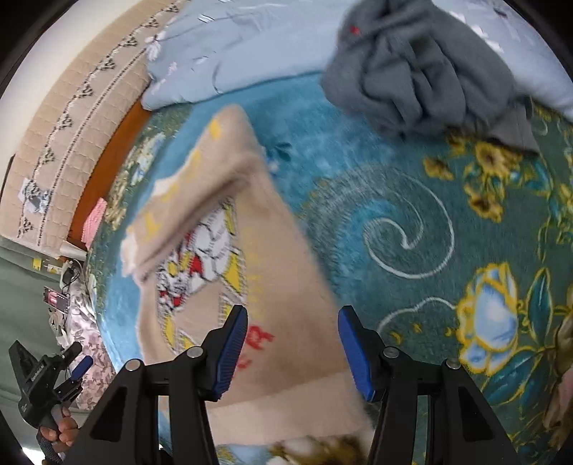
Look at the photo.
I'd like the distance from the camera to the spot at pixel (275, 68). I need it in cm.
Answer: 30.4
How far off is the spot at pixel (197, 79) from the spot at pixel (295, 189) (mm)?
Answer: 538
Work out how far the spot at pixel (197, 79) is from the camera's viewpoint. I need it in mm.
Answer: 437
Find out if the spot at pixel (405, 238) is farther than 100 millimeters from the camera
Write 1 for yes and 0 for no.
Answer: 1
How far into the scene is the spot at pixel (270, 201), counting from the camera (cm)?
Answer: 21.8
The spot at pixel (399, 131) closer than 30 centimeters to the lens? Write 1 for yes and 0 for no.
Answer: 1
